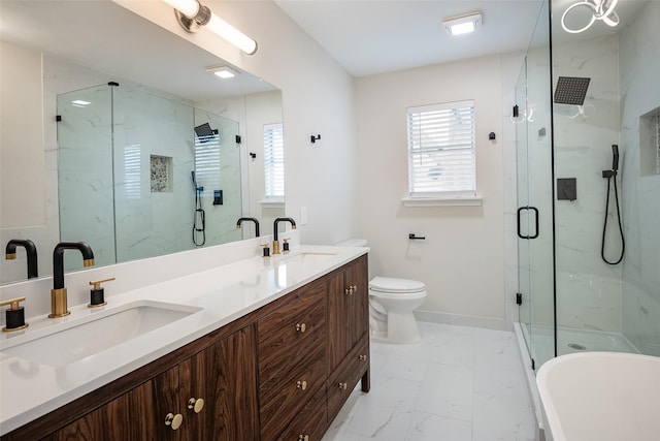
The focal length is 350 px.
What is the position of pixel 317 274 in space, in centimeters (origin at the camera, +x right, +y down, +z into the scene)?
(-5, 23, 149)

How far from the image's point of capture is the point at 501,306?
3.15 metres

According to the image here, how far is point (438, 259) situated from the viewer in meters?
3.34

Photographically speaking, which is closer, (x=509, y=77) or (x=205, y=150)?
(x=205, y=150)

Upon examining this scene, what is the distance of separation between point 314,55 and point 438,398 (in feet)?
8.34

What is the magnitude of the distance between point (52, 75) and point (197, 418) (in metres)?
1.06

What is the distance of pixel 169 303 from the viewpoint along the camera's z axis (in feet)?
3.65

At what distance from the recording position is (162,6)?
1422mm

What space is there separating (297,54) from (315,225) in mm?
1230

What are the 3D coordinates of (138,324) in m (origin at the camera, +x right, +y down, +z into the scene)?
(-0.62, 0.34, 1.13)

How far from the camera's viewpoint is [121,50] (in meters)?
1.26

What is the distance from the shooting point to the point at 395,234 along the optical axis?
11.4ft

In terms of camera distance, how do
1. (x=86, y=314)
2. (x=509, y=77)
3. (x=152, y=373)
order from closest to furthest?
(x=152, y=373) < (x=86, y=314) < (x=509, y=77)

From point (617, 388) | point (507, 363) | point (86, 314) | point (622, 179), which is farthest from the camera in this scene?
point (507, 363)

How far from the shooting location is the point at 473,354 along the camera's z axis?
8.87 feet

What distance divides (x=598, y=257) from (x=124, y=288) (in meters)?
2.47

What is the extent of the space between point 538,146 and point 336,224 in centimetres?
161

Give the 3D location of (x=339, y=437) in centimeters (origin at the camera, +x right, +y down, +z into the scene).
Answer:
(5, 111, 179)

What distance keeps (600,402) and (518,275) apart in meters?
2.02

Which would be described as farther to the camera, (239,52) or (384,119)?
(384,119)

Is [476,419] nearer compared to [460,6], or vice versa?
[476,419]

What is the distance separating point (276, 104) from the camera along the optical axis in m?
2.19

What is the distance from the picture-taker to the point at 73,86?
3.60 ft
